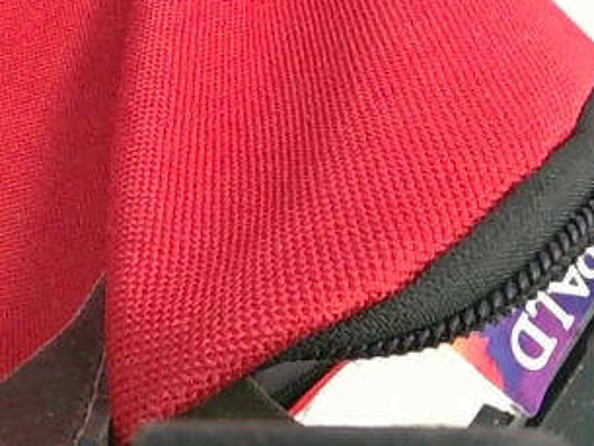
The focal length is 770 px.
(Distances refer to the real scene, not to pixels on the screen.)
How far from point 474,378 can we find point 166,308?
316 millimetres

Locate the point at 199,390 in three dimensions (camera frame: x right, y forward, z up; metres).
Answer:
(-0.011, 0.087, -0.019)

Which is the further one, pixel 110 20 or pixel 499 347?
pixel 499 347

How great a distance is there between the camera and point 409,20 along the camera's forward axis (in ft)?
0.431

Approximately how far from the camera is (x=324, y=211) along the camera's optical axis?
0.357 feet

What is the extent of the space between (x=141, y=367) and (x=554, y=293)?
32.3cm

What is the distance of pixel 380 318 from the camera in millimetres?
103

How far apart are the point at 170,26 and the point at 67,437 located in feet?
0.298

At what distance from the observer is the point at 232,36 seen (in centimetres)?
13.9

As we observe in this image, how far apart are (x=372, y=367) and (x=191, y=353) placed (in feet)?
0.927

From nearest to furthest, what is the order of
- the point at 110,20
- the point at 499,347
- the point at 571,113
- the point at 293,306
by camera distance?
1. the point at 293,306
2. the point at 571,113
3. the point at 110,20
4. the point at 499,347

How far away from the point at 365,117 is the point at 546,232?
3.0cm

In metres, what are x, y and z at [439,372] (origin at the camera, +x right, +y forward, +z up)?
(0.066, 0.383, -0.071)

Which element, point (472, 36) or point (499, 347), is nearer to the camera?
point (472, 36)

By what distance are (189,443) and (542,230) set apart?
8.9cm

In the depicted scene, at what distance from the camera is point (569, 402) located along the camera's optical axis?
419 millimetres

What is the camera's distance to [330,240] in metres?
0.105

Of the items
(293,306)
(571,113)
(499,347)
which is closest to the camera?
(293,306)

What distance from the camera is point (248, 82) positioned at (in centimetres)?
13.1

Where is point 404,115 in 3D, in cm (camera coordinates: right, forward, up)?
(1.6, 11.8, 1.6)

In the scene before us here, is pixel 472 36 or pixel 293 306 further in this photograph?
pixel 472 36

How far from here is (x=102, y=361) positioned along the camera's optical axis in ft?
0.309

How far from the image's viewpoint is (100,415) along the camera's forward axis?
0.077 m
